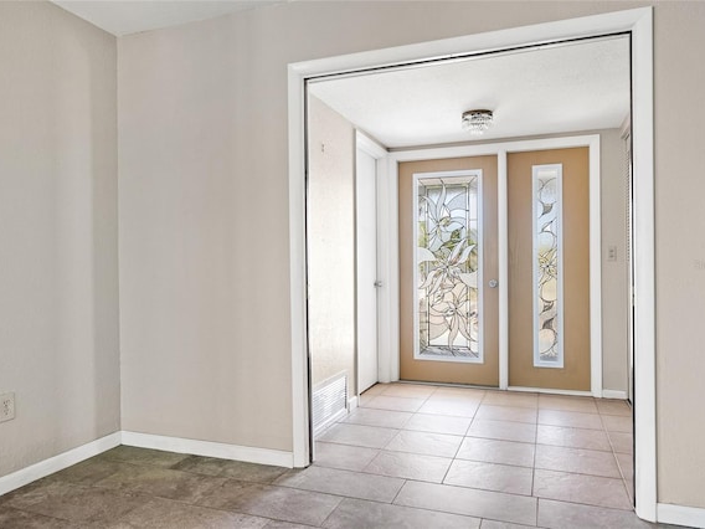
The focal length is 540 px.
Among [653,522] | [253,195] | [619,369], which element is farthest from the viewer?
[619,369]

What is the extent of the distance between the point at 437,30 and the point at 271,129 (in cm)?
98

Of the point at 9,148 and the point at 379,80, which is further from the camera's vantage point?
the point at 379,80

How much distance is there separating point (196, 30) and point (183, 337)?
5.75 feet

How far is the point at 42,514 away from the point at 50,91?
2.06m

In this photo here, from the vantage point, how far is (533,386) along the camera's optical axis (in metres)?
4.58

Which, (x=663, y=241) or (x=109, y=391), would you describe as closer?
(x=663, y=241)

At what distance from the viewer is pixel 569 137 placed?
14.4 ft

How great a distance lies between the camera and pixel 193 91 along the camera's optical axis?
3.06 m

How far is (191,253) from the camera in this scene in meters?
3.07

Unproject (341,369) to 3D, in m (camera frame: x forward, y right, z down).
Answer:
(3.90, -0.08, 0.76)

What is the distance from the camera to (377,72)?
2.80m

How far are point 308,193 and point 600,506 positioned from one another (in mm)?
2027

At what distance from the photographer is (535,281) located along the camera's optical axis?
15.0 feet

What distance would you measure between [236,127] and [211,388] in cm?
147

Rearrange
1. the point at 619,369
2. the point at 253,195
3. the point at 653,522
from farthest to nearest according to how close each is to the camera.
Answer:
the point at 619,369 > the point at 253,195 > the point at 653,522

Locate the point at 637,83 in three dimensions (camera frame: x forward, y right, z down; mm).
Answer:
(2303, 1203, -763)

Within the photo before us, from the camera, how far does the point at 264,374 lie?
2916 millimetres

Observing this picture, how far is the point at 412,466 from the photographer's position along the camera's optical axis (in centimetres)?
287

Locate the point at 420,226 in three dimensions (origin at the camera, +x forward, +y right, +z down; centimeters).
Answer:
(487, 61, -34)

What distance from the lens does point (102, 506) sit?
241 cm

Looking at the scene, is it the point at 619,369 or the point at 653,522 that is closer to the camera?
the point at 653,522

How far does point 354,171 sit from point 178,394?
211cm
